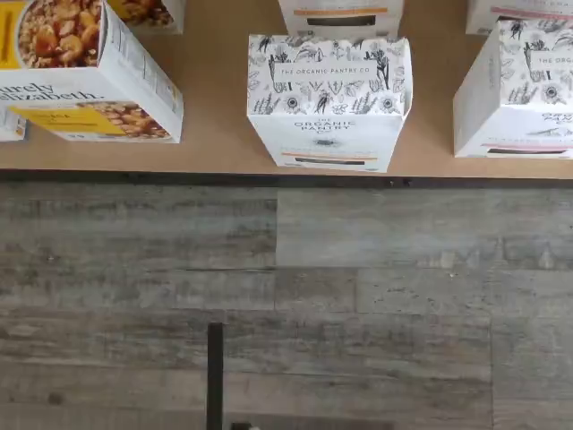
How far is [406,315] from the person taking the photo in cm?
62.5

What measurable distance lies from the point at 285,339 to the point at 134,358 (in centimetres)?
18.4

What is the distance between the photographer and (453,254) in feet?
2.061

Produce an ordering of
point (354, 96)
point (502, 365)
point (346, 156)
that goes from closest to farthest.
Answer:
point (354, 96) < point (346, 156) < point (502, 365)

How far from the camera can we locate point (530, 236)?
2.040 feet

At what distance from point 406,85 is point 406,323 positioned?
0.316m

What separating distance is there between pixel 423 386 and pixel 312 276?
0.175m

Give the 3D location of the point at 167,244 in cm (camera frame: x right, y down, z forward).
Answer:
(-15.6, 2.4, 66.7)

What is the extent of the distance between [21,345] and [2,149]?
0.786ft

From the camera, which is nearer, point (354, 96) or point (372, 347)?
point (354, 96)

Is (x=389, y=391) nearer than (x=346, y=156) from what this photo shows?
No

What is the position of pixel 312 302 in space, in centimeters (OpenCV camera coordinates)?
(2.2, 9.2, 63.8)

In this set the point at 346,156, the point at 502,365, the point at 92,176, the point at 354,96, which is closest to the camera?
the point at 354,96

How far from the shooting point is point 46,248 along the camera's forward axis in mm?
683

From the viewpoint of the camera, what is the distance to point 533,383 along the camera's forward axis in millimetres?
601

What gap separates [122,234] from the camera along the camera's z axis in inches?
26.56

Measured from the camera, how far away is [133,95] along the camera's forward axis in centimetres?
47.0

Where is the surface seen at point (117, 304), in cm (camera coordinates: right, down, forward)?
(-21.6, 9.7, 66.3)

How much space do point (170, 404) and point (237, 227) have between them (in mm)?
223

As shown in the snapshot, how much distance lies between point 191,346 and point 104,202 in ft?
0.692

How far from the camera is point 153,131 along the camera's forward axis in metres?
0.557

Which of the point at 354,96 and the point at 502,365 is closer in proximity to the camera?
the point at 354,96

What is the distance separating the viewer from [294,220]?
654 mm
